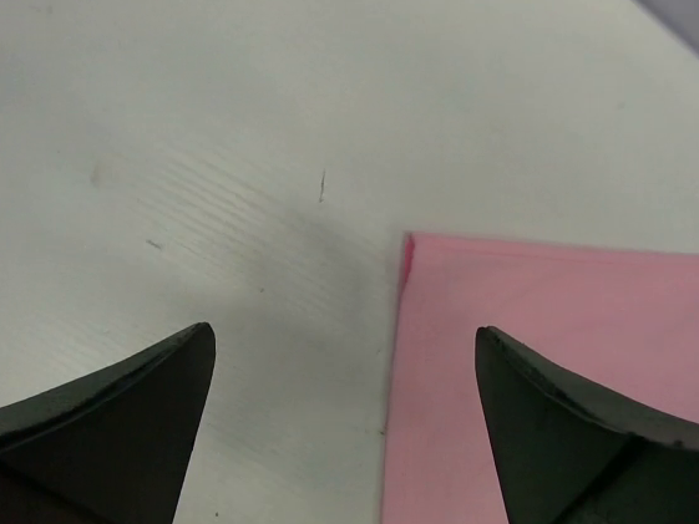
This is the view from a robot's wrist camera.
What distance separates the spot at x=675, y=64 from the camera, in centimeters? Maybe 27.0 centimeters.
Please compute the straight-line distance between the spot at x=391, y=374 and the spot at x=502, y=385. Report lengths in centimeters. That's roughly 13.8 centimeters.
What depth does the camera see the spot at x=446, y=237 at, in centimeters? That's 25.5 centimeters.
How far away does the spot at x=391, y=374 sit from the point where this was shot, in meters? I'd estimate 0.253 meters.
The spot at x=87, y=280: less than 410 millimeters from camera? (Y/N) Y.
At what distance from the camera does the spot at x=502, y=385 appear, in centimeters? Somewhere near 11.9 centimeters.
